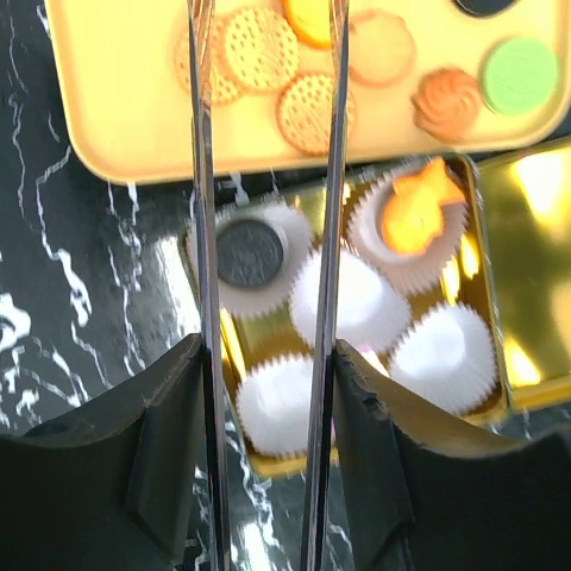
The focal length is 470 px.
Camera-frame coordinates of the orange swirl (x right, y forward, z up), in cm?
10.3, 27.7, 11.4
